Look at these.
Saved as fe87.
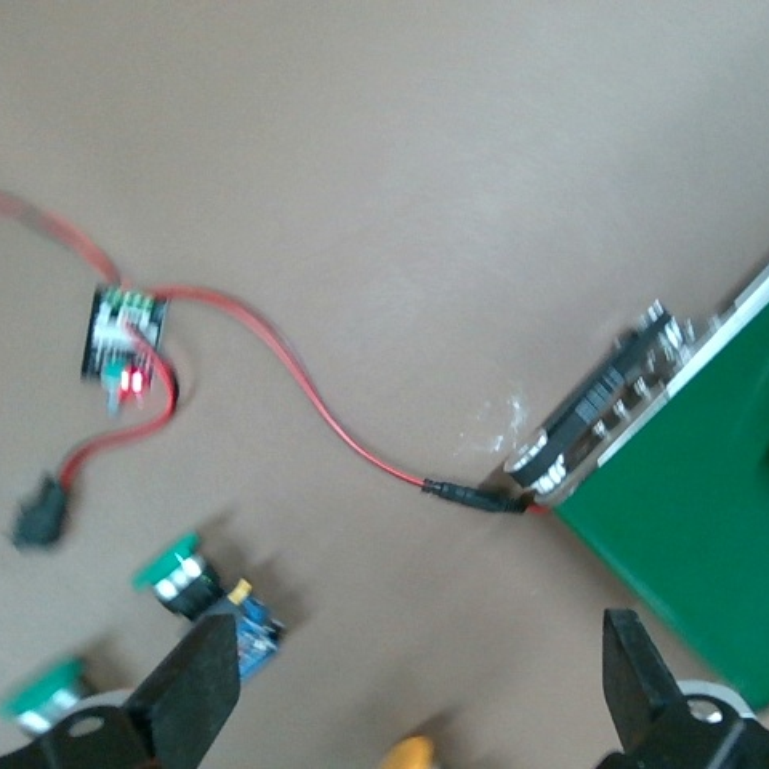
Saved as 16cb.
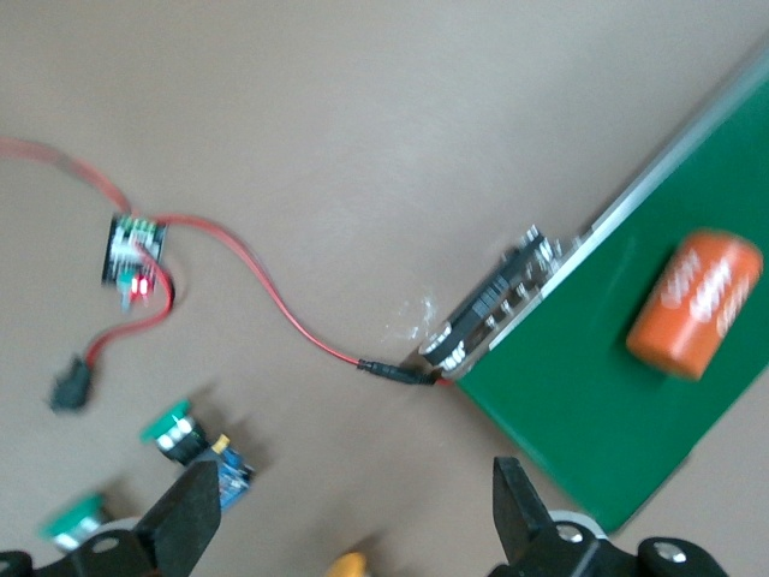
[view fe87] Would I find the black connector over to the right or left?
left

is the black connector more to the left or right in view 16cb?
left

